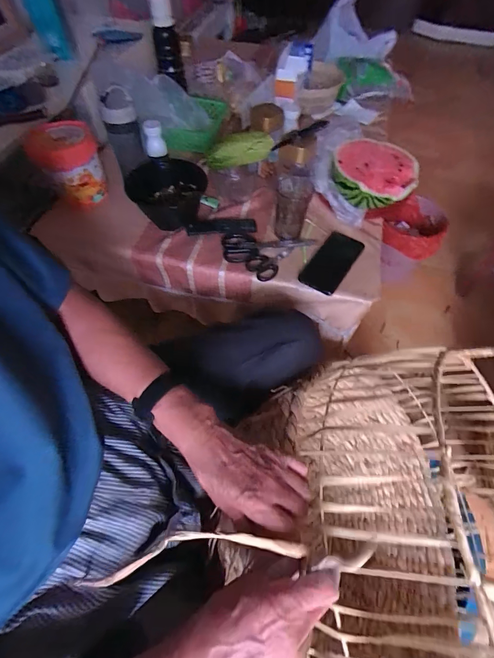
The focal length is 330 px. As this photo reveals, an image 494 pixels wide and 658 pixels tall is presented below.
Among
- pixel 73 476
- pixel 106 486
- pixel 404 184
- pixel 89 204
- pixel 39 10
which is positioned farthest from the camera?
pixel 39 10

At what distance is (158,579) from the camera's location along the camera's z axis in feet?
1.29

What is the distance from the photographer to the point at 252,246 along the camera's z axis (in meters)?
0.68

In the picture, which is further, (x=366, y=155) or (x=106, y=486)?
(x=366, y=155)

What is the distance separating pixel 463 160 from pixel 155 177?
1.66 meters

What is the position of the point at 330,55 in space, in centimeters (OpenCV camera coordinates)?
(28.0, -91.7, 109.8)

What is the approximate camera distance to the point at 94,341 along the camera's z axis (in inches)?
15.07

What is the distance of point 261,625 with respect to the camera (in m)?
0.27

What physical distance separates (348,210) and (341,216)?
2.1 centimetres

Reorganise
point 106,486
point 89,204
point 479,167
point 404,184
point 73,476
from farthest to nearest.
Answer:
point 479,167 > point 89,204 > point 404,184 > point 106,486 > point 73,476

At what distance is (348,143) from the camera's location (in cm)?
68.9

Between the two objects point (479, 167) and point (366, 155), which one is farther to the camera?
point (479, 167)

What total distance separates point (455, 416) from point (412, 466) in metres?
0.17

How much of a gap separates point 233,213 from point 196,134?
23.1cm

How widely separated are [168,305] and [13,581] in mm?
588

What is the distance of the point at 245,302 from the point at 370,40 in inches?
37.90

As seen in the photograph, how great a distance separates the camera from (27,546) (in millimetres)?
286

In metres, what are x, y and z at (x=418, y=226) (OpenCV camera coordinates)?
(0.577, -0.346, 1.104)

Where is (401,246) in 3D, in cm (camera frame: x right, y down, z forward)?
(48.6, -26.1, 103.1)

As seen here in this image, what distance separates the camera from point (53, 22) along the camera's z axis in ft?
3.00

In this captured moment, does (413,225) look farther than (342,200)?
Yes

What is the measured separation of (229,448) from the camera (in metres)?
0.37

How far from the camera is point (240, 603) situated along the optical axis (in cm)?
28.8
